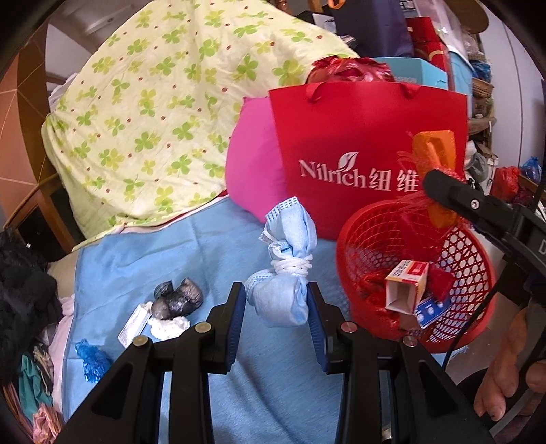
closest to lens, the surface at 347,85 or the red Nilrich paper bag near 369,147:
the surface at 347,85
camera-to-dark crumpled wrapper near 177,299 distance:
35 centimetres
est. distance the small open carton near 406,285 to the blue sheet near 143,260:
67 centimetres
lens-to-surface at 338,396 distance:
20 centimetres
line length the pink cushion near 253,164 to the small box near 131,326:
47 centimetres
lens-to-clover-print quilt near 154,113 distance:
74 centimetres
